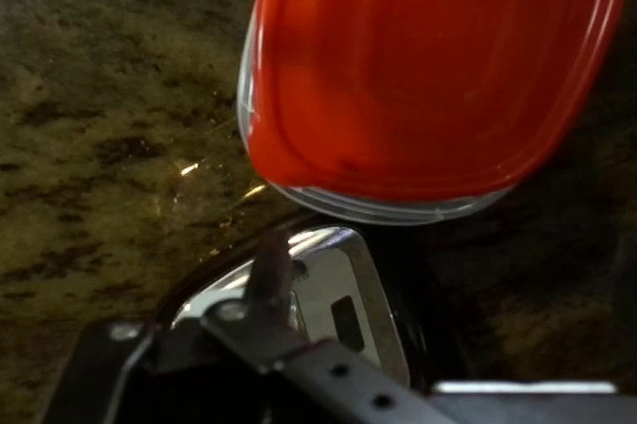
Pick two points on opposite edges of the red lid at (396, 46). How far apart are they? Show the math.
Real span ≈ 15.3 cm
Edge pixels: (255, 46), (605, 46)
Span in pixels = 605 − 255 = 350 px
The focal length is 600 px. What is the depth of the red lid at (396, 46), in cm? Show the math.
Distance = focal length × real span ÷ span in pixels = 600 × 15.3 ÷ 350 = 26.2 cm
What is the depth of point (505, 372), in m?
0.542
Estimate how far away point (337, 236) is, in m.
0.345
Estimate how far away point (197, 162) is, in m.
0.359
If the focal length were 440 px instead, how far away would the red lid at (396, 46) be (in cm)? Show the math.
Distance = focal length × real span ÷ span in pixels = 440 × 15.3 ÷ 350 = 19.2 cm
